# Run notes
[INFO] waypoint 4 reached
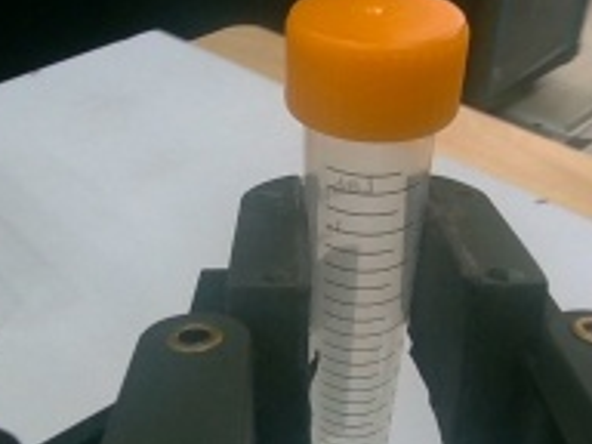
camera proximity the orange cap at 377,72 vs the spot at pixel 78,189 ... The orange cap at 377,72.
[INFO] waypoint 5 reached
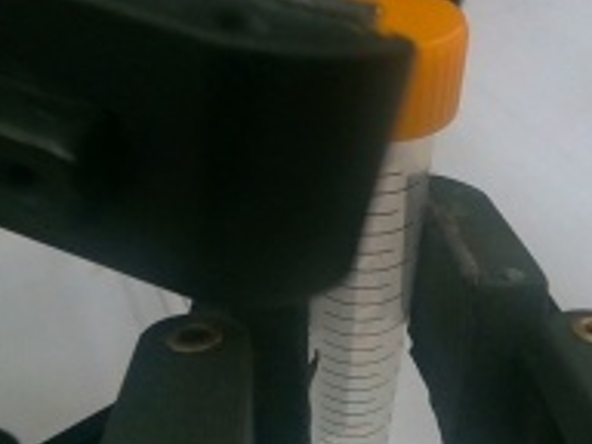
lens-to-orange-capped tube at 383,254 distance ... 0.093 m.
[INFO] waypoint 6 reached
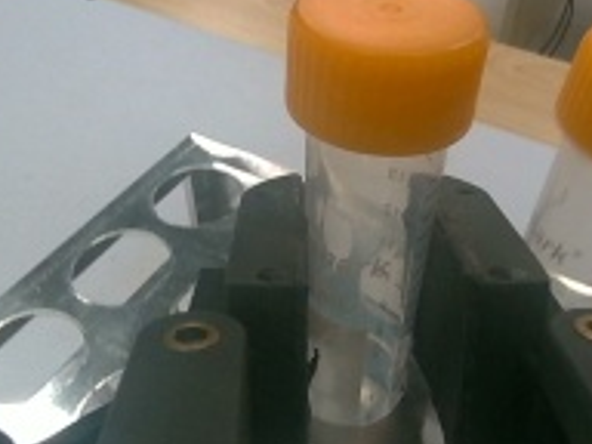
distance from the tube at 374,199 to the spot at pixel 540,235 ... 0.030 m.
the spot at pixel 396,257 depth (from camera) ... 0.079 m.
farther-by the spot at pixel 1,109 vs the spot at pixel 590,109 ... 0.209 m.
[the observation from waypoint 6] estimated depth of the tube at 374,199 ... 0.071 m.
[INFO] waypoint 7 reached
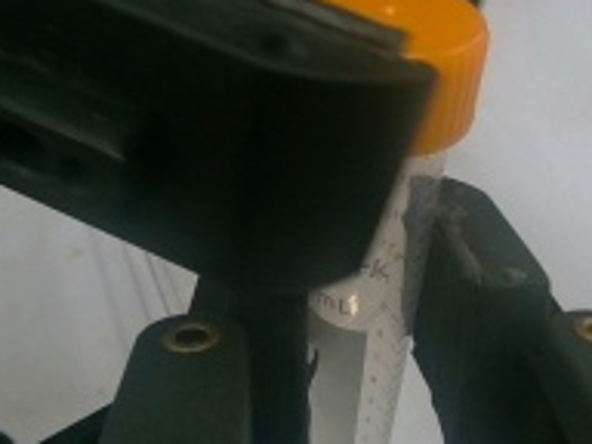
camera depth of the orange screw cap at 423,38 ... 0.067 m.
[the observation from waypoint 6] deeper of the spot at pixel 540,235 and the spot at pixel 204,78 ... The spot at pixel 204,78.
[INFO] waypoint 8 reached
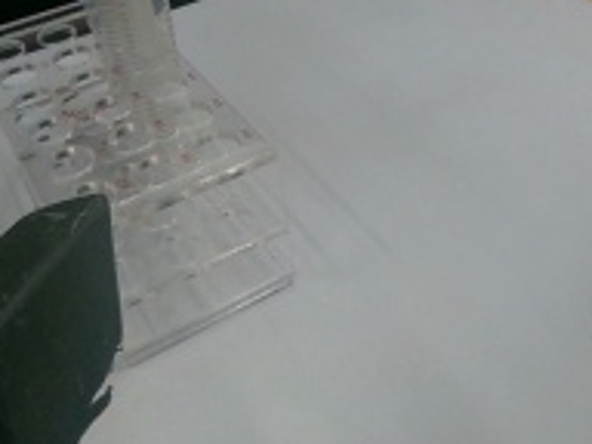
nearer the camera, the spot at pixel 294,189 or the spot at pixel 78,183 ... The spot at pixel 78,183.
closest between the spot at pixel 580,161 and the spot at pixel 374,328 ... The spot at pixel 374,328.
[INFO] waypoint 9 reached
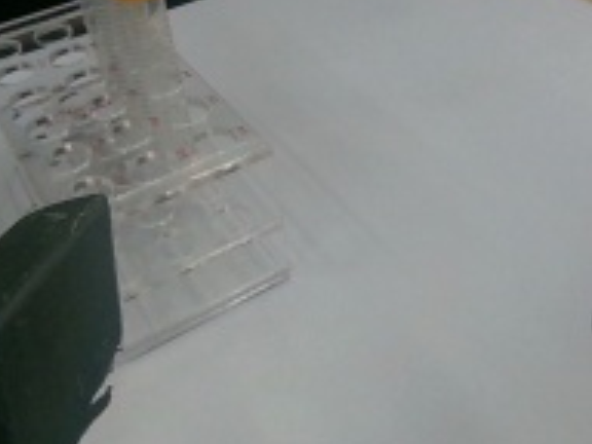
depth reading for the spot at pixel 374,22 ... 0.438 m.
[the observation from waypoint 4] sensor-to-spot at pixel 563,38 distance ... 1.909 m.
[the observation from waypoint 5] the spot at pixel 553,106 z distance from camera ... 0.329 m.
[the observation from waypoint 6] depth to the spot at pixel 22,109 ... 0.288 m.
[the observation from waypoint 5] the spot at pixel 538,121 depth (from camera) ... 0.321 m.
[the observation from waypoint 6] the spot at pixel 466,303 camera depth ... 0.077 m.
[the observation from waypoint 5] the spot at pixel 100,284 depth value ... 0.275 m.
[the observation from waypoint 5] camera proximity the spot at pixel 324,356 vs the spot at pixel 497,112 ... The spot at pixel 324,356.
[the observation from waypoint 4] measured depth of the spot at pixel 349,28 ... 0.065 m.
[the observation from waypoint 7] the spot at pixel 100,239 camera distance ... 0.290 m.
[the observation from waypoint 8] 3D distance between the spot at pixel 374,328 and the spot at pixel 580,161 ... 0.143 m.
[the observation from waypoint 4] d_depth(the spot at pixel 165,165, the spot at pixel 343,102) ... 0.383 m.
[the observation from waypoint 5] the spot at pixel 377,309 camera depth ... 0.100 m.
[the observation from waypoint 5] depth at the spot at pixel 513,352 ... 0.083 m.
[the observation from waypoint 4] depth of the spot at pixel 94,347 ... 0.322 m.
